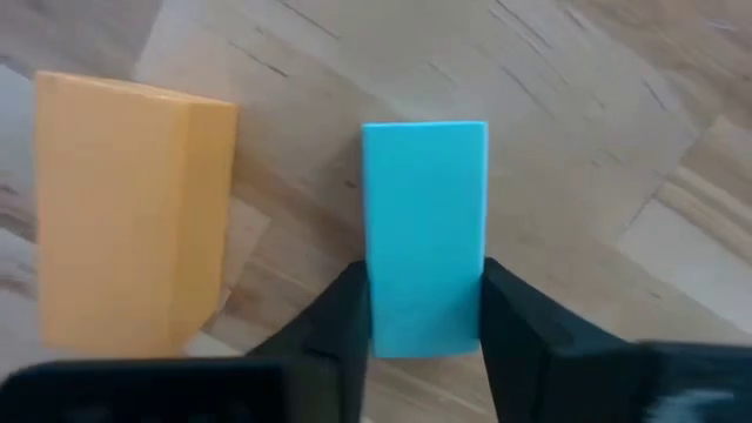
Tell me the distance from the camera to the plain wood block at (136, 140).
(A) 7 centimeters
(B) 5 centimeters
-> A
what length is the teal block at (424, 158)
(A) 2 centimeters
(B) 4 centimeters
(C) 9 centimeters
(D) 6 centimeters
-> D
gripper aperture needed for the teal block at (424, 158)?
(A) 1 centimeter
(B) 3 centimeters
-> B
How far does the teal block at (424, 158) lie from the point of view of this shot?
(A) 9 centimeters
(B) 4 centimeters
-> A
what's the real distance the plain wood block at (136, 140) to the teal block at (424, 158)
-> 6 centimeters.
